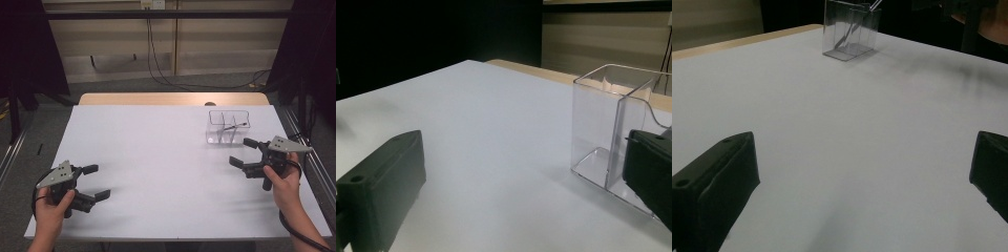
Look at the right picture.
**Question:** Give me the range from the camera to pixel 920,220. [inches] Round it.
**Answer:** 7 in

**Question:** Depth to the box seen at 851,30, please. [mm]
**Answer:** 413 mm

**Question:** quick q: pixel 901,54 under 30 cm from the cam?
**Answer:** No

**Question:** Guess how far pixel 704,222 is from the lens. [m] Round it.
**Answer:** 0.06 m

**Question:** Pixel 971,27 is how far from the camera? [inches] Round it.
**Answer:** 16 in

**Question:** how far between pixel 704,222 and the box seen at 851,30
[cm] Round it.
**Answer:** 41 cm

